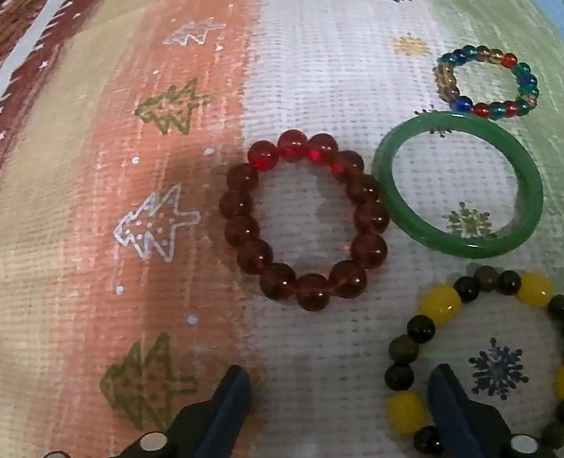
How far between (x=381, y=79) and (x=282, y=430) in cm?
16.5

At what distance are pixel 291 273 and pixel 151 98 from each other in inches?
5.34

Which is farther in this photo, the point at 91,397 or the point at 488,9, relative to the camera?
the point at 488,9

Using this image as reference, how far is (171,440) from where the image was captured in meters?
0.073

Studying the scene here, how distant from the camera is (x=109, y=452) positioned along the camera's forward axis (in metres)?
0.105

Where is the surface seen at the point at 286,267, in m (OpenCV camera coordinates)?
(0.001, 0.014, 0.128)

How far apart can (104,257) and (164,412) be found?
0.072 meters

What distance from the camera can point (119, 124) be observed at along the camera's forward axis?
18.4cm

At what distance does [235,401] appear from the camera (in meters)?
0.095

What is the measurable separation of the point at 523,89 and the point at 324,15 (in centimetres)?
13.0

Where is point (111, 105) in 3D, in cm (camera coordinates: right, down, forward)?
(-10.5, -7.7, 19.5)

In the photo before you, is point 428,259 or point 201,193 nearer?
point 428,259

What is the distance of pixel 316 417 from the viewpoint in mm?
104

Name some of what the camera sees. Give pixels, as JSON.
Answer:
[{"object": "red bead bracelet", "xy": [306, 226]}, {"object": "yellow-and-dark bead bracelet", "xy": [488, 362]}]

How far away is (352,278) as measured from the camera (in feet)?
0.396

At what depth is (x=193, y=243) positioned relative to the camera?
0.466 feet

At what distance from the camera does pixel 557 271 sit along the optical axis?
114mm

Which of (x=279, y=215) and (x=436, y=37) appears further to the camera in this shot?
(x=436, y=37)
